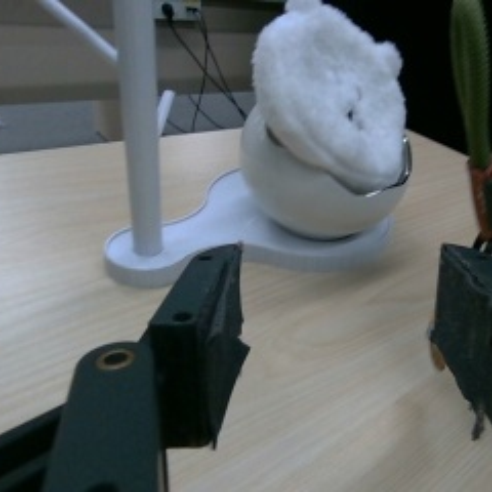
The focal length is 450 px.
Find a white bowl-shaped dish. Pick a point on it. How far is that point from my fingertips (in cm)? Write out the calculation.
Where the fingertips would meet: pixel (345, 271), depth ~ 11.2 cm
White bowl-shaped dish: pixel (298, 193), depth ~ 29.8 cm
Ahead = object depth - fingertip depth = 29.8 - 11.2 = 18.6 cm
Right of the fingertips ~ -1.4 cm
Down from the fingertips ~ -4.1 cm
Total distance = sqrt(ahead**2 + right**2 + down**2) = sqrt(18.6**2 + (-1.4)**2 + (-4.1)**2) = 19.1 cm
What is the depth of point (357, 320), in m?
0.301
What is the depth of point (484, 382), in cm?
8.0
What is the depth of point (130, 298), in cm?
28.1
